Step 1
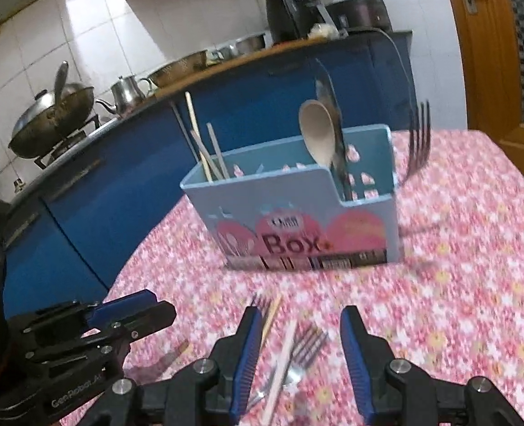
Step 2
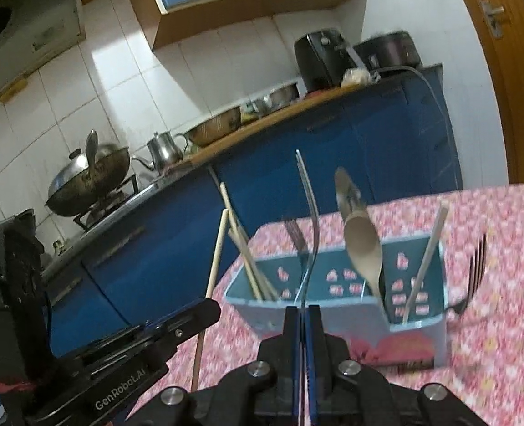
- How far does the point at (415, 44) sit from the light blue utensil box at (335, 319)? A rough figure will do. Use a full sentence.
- The distance of the light blue utensil box at (335, 319) from the point at (415, 44) is about 60 in.
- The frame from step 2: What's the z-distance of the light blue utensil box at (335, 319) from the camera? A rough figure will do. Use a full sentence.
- From where the picture was taken, the light blue utensil box at (335, 319) is about 8 in away.
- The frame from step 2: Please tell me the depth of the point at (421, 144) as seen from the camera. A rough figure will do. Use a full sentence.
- The scene depth at the point at (421, 144) is 42 in.
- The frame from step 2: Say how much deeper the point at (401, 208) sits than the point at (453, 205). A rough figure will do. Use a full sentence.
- From the camera, the point at (401, 208) is more distant than the point at (453, 205) by 3 in.
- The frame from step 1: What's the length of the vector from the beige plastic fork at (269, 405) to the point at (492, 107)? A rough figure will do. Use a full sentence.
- Taking depth into account, the beige plastic fork at (269, 405) and the point at (492, 107) are 59 in apart.
